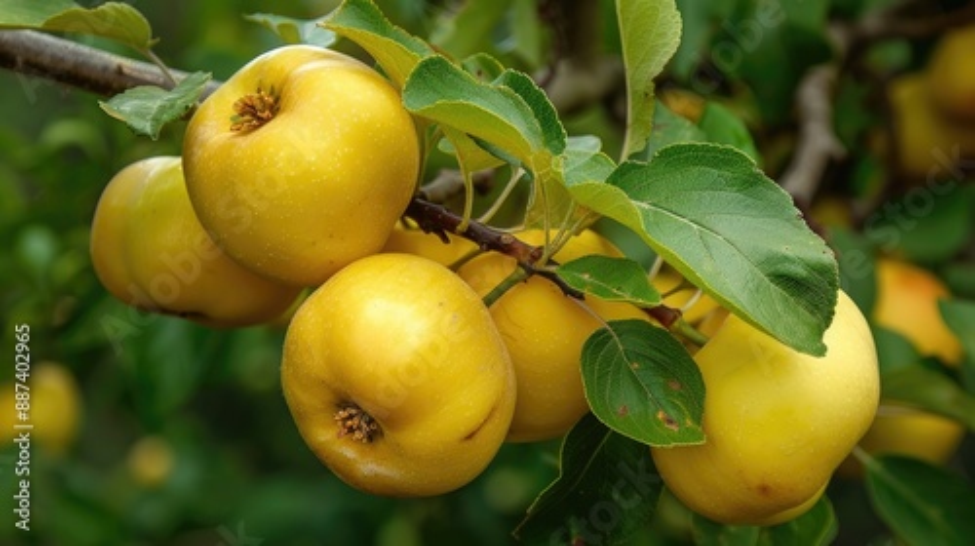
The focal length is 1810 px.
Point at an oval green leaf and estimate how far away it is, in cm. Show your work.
Position in the image: (644, 385)
Edge pixels: (595, 332), (699, 443)
Apparent size = sqrt((699 - 595)^2 + (443 - 332)^2) = 152 px
Real size: about 4.8 cm
Distance = focal length * real size / apparent size = 1810 * 4.8 / 152 = 57.2 cm
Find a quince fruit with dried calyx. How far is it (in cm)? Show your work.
Position in the image: (301, 162)
Edge pixels: (229, 252), (375, 71)
Apparent size = sqrt((375 - 229)^2 + (252 - 71)^2) = 233 px
Real size: about 7.2 cm
Distance = focal length * real size / apparent size = 1810 * 7.2 / 233 = 55.9 cm
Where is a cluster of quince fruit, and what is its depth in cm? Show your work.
Position in the image: (426, 316)
Edge pixels: (116, 176), (829, 468)
Apparent size = sqrt((829 - 116)^2 + (468 - 176)^2) = 770 px
Real size: about 24.2 cm
Distance = focal length * real size / apparent size = 1810 * 24.2 / 770 = 56.9 cm
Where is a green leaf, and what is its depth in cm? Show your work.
Position in the image: (728, 236)
Edge pixels: (623, 164), (831, 312)
Apparent size = sqrt((831 - 623)^2 + (312 - 164)^2) = 255 px
Real size: about 7.7 cm
Distance = focal length * real size / apparent size = 1810 * 7.7 / 255 = 54.7 cm
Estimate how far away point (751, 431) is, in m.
0.571
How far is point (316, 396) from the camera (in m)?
0.562
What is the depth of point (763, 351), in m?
0.578
